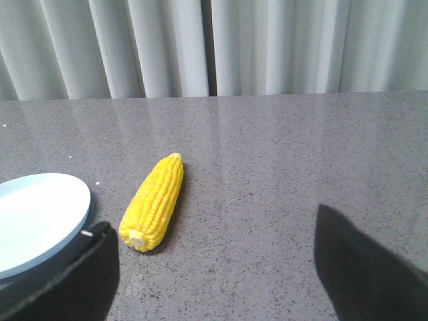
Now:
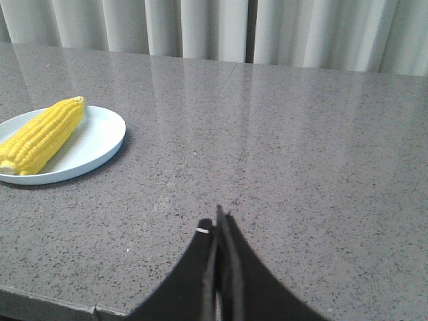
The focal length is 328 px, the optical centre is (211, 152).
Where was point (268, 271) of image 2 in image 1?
on the gripper
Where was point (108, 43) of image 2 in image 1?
[66, 89]
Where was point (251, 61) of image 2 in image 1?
[214, 94]
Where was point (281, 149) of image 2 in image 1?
[253, 196]
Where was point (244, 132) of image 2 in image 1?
[214, 180]
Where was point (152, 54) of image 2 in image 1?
[114, 97]
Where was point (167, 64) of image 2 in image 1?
[130, 107]
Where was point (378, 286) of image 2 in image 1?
out of view
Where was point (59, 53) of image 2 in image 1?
[16, 109]
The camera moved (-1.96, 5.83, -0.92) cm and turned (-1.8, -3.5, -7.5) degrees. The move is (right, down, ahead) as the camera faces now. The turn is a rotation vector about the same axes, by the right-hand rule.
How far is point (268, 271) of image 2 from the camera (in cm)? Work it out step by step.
Match in image 1: it moves with the camera, so can't triangulate
Depth ~ 8.0 cm
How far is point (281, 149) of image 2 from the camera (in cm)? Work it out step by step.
Match in image 1: (253, 196)
Lens distortion: small
Without the rotation = (253, 196) rotated by (1.8, 3.5, 7.5) degrees = (268, 192)
Disparity in y = 192 - 149 = 43 px
Pixels from centre = 192 - 152 = 40 px
Depth = (focal length * move down - pixels from centre * move ahead) / disparity = (328 * 5.83 - 40 * (-0.92)) / 43 = (1912.24 - (-36.8)) / 43 = 1949.04 / 43 = 45.3 cm
